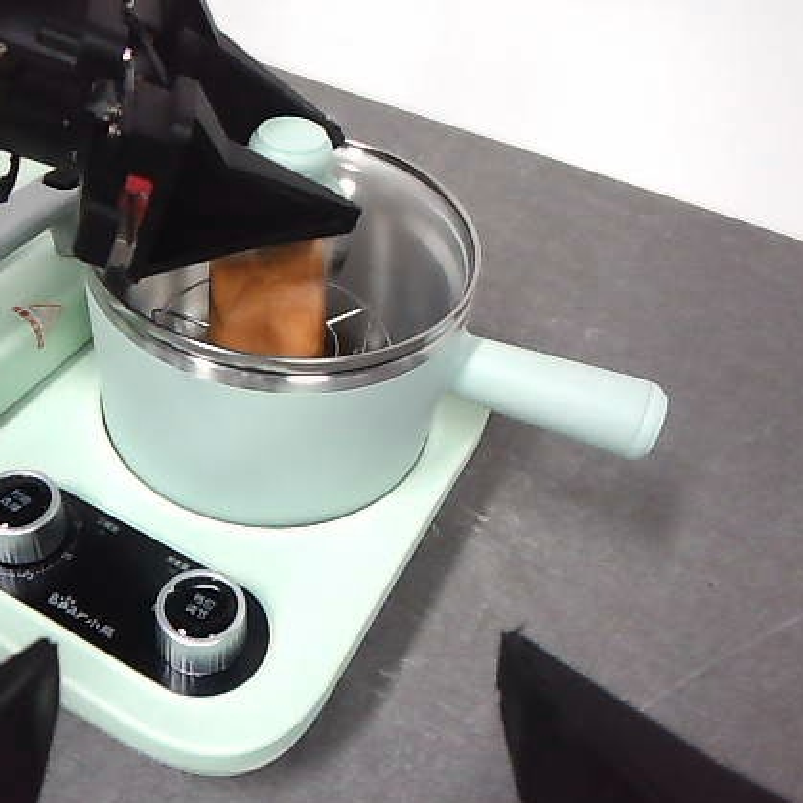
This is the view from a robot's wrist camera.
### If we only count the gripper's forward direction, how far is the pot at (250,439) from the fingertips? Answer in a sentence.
Only counting the approach direction, the pot at (250,439) is forward of the fingertip plane by 19.4 centimetres.

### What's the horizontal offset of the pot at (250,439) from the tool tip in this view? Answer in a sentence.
Lining my fingers up with the pot at (250,439) takes a sideways move of 1.0 centimetres to the left.

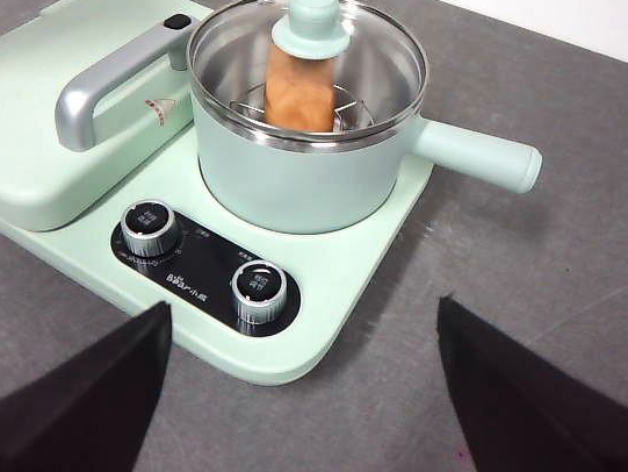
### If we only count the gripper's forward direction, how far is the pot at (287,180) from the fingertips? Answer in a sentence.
Only counting the approach direction, the pot at (287,180) is forward of the fingertip plane by 19.4 centimetres.

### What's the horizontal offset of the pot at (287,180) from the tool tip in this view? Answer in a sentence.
Lining my fingers up with the pot at (287,180) takes a sideways move of 1.0 centimetres to the left.

